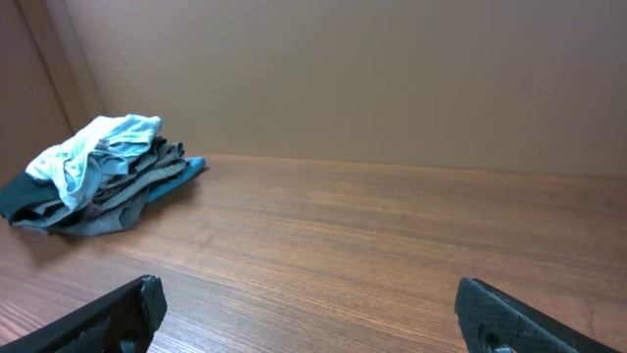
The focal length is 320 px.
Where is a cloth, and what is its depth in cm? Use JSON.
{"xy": [79, 163], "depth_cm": 49.0}
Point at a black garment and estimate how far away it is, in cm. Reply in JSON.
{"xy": [24, 191], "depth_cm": 49.3}
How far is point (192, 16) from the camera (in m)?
0.663
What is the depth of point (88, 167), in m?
0.487
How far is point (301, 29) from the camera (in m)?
0.579
